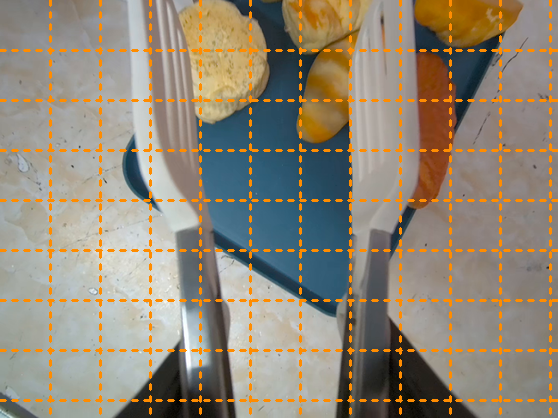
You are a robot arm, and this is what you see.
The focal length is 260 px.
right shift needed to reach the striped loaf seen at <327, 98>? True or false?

True

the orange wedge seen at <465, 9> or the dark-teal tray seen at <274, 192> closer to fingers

The dark-teal tray

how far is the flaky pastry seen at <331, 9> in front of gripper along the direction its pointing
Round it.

8 inches

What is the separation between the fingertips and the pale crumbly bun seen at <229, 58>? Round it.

8 inches

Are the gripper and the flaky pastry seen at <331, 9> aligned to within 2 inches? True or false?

False

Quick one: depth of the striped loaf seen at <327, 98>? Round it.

9 inches

